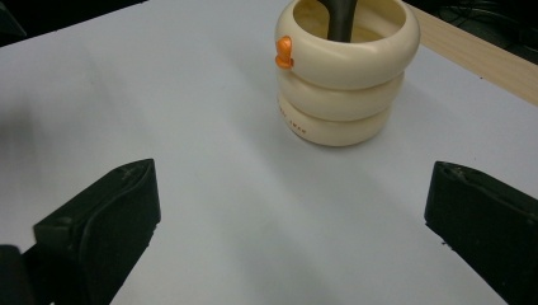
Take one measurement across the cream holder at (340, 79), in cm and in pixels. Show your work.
Actual span ≈ 9.1 cm
Edge pixels: (277, 73), (402, 73)
Span in pixels = 402 − 277 = 125 px
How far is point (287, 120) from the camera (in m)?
0.25
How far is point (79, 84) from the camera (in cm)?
32.7
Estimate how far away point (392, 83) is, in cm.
20.0
